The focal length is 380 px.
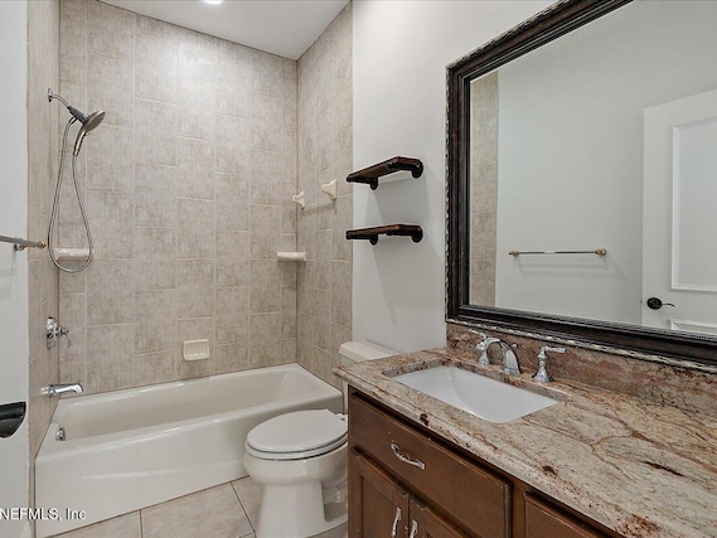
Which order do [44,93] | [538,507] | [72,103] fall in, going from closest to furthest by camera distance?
[538,507]
[44,93]
[72,103]

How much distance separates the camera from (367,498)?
3.91 ft

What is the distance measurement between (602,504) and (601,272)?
74 cm

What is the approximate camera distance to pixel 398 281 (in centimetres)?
189

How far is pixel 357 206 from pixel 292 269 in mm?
977

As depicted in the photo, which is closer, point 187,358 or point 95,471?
point 95,471

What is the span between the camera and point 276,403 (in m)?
2.20

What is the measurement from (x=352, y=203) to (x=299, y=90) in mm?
1260

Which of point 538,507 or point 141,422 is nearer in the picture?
point 538,507

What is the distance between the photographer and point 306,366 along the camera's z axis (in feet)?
9.23

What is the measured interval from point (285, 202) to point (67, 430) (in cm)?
194

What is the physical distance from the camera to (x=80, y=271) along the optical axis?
2.13 metres

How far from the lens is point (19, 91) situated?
1.30 m

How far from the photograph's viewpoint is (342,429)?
5.73 ft

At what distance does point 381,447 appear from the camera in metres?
1.12

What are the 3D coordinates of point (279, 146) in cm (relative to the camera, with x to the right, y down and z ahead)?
(-61, -93, 286)

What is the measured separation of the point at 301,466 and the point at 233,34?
8.81 feet

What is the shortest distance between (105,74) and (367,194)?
1751 mm

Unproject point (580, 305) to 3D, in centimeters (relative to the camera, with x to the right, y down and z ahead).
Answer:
(67, 11, 117)

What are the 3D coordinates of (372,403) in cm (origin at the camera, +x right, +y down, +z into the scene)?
(4, 42, 118)

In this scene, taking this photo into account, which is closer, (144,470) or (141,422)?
(144,470)

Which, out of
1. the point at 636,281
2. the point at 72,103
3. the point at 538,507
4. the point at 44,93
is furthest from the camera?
the point at 72,103

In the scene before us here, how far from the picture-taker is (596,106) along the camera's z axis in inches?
45.3
